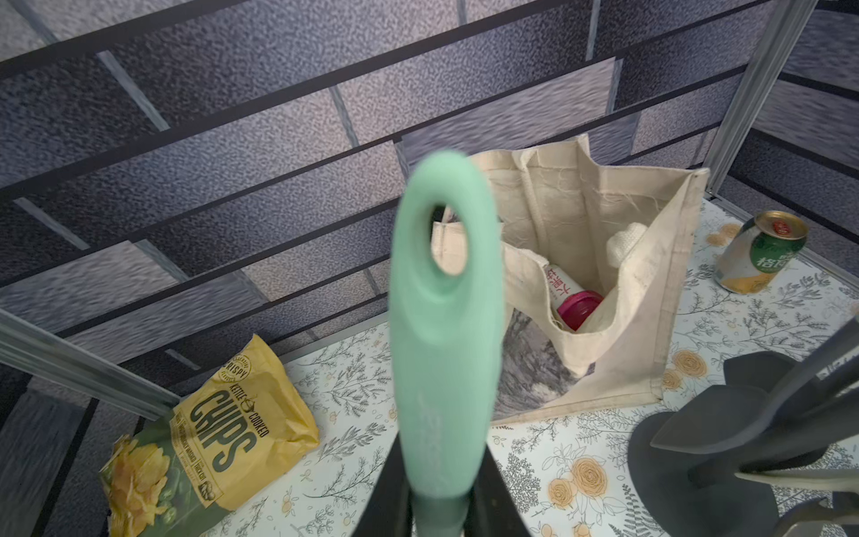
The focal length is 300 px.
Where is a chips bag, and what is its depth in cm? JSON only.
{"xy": [180, 474], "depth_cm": 38.6}
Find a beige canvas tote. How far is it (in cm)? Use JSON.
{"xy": [568, 202], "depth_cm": 38.6}
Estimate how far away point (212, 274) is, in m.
0.448
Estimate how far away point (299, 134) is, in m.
0.367
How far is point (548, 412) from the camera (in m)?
0.421
